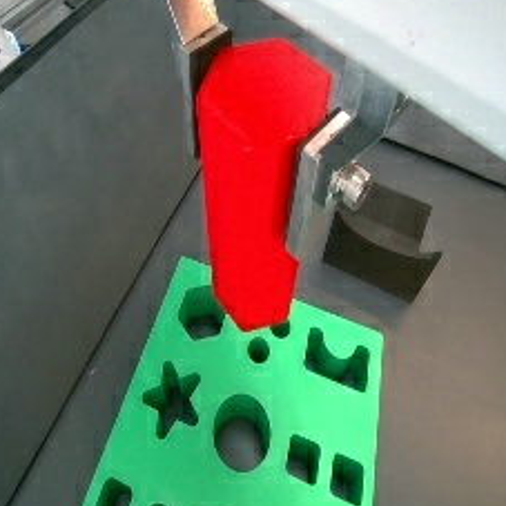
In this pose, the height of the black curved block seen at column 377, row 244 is 65 mm.
